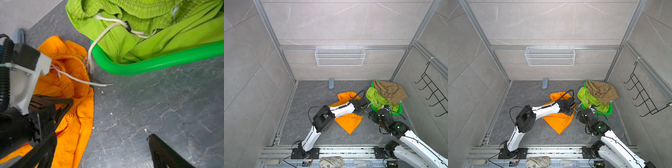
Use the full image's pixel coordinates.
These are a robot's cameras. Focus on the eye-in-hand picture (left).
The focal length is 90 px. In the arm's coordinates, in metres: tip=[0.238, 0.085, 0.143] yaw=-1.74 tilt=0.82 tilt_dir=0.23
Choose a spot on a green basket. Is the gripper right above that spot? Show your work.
Green basket: pixel (163, 61)
Spot straight below the gripper: (124, 123)
Offset right in the image: about 0.073 m
Offset up in the image: about 0.083 m
Image right, in the arm's axes = (cos(yaw), sin(yaw)) = (cos(-1.74), sin(-1.74)) = (-0.168, -0.986)
Image up, in the arm's axes = (-sin(yaw), cos(yaw)) = (0.986, -0.168)
Move = offset right * image right + offset up * image up = 0.073 * (-0.168, -0.986) + 0.083 * (0.986, -0.168) = (0.070, -0.086) m
New position = tip + move = (0.238, 0.085) + (0.070, -0.086) = (0.308, -0.001) m
Distance to move = sqrt(0.070^2 + (-0.086)^2) = 0.111 m
Lined up (within 0.02 m)? 0.111 >= 0.02, so no
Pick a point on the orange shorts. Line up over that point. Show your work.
Orange shorts: pixel (73, 116)
Spot straight below the gripper: (124, 123)
Offset right in the image: about -0.126 m
Offset up in the image: about 0.015 m
Image right, in the arm's axes = (cos(yaw), sin(yaw)) = (cos(-1.74), sin(-1.74)) = (-0.168, -0.986)
Image up, in the arm's axes = (-sin(yaw), cos(yaw)) = (0.986, -0.168)
Move = offset right * image right + offset up * image up = -0.126 * (-0.168, -0.986) + 0.015 * (0.986, -0.168) = (0.036, 0.122) m
New position = tip + move = (0.238, 0.085) + (0.036, 0.122) = (0.274, 0.207) m
Distance to move = sqrt(0.036^2 + 0.122^2) = 0.127 m
Already lined up (within 0.02 m)? 0.127 >= 0.02, so no
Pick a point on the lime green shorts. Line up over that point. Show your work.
Lime green shorts: pixel (148, 36)
Spot straight below the gripper: (124, 123)
Offset right in the image: about 0.069 m
Offset up in the image: about 0.166 m
Image right, in the arm's axes = (cos(yaw), sin(yaw)) = (cos(-1.74), sin(-1.74)) = (-0.168, -0.986)
Image up, in the arm's axes = (-sin(yaw), cos(yaw)) = (0.986, -0.168)
Move = offset right * image right + offset up * image up = 0.069 * (-0.168, -0.986) + 0.166 * (0.986, -0.168) = (0.152, -0.096) m
New position = tip + move = (0.238, 0.085) + (0.152, -0.096) = (0.390, -0.011) m
Distance to move = sqrt(0.152^2 + (-0.096)^2) = 0.180 m
Already lined up (within 0.02 m)? 0.180 >= 0.02, so no
